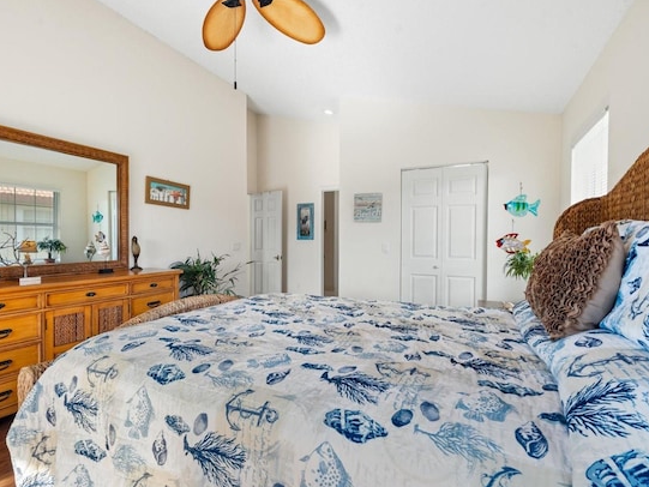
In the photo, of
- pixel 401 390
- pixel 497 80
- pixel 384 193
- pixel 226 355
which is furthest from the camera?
pixel 384 193

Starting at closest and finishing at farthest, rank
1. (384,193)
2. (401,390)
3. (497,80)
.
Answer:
(401,390)
(497,80)
(384,193)

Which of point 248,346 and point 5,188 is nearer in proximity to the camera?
point 248,346

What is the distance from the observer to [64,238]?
2.72 m

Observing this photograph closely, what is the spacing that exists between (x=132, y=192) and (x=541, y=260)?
3.40 metres

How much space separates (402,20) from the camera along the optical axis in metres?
2.51

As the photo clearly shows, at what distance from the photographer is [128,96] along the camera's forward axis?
3313 mm

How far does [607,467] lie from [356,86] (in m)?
3.90

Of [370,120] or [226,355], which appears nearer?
[226,355]

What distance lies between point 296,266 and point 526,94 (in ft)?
12.1

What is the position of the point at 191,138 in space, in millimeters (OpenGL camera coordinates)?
(-1543, 1209, -4004)

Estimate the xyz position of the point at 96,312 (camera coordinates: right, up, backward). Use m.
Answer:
(-1.65, -0.50, -2.48)

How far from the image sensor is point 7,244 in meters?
2.39

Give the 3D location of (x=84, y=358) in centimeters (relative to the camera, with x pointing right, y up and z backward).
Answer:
(-81, -39, -115)

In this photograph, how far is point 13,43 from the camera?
8.10ft

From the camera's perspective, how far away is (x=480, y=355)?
114cm

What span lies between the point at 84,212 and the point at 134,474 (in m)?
2.56

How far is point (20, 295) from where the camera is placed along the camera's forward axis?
2.05 m

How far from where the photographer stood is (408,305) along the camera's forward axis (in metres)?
2.06

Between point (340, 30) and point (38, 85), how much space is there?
236 cm

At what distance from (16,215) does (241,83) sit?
297 centimetres

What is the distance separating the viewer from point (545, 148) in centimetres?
357

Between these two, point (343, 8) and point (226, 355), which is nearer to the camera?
point (226, 355)
